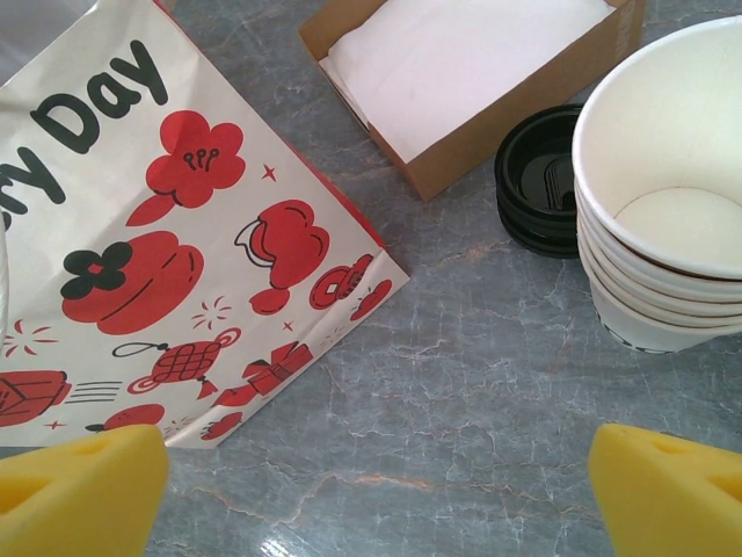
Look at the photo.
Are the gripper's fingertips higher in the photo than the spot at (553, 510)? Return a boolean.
true

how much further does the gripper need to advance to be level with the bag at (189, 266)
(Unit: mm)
123 mm

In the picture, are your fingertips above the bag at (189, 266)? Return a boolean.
false

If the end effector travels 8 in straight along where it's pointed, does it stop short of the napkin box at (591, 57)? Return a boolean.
true

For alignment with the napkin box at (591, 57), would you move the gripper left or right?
right

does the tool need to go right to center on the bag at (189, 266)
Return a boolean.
false

